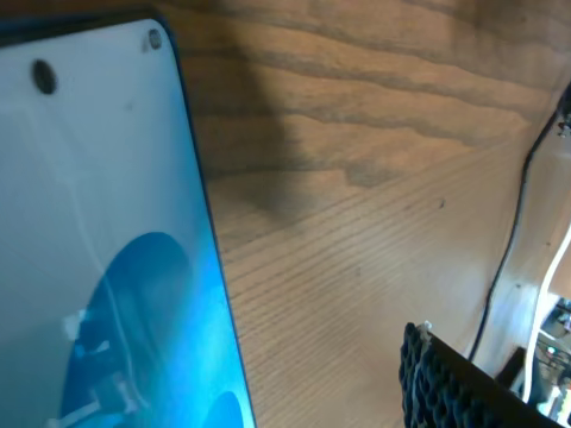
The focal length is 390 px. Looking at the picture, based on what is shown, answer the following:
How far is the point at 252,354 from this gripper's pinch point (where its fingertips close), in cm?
3.3

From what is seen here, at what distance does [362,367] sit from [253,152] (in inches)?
5.41

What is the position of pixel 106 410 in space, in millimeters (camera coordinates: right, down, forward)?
(-33, 36, 71)

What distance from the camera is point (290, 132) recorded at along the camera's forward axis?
0.105 m

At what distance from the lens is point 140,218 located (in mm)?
79

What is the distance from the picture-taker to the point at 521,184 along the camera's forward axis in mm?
291

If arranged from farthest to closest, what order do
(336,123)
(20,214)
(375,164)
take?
(375,164) → (336,123) → (20,214)

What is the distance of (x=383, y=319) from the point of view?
7.44 inches

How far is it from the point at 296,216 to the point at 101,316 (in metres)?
0.060

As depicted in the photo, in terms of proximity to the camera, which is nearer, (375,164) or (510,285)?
(375,164)

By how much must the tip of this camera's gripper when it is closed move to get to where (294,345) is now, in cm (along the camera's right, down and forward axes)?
(0.4, 1.4, 4.4)

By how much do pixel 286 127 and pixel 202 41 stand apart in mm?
32

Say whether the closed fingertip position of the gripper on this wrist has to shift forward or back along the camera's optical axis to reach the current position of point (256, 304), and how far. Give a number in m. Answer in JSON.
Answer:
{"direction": "forward", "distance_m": 0.022}

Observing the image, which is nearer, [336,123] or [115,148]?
[115,148]

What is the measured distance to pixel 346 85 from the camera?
11.5 centimetres

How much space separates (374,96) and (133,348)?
3.98 inches

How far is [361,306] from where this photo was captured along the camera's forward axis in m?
0.168

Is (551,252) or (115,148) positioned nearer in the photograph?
(115,148)

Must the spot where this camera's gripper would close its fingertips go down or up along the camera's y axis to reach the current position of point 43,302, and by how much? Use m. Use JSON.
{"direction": "up", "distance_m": 0.018}

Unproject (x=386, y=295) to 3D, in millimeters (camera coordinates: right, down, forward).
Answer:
(48, 38, 182)

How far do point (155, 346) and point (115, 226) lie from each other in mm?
32

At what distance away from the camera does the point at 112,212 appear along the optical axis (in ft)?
0.244

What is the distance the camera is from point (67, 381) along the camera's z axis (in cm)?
7.5

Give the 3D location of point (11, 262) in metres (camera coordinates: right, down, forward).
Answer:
(-0.045, 0.008, 0.063)

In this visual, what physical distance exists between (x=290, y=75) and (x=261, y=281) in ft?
0.192

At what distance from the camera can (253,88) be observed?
9.2 centimetres

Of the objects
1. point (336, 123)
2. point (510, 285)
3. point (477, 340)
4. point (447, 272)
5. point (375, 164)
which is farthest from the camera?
point (510, 285)
